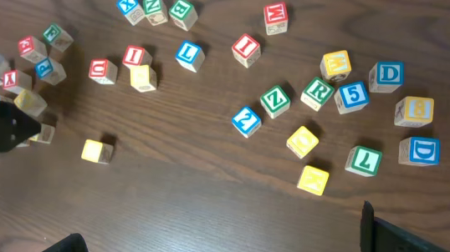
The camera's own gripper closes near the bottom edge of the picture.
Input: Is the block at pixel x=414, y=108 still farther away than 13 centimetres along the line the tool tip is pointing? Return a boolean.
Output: true
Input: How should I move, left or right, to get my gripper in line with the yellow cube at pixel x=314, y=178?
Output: right
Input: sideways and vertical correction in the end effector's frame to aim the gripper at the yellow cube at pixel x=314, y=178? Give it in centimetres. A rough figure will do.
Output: 12 centimetres right; 10 centimetres down
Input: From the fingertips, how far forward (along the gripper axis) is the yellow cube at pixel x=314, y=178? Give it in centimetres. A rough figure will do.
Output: 22 centimetres
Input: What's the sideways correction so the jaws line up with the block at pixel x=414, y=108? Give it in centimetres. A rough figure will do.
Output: 24 centimetres right
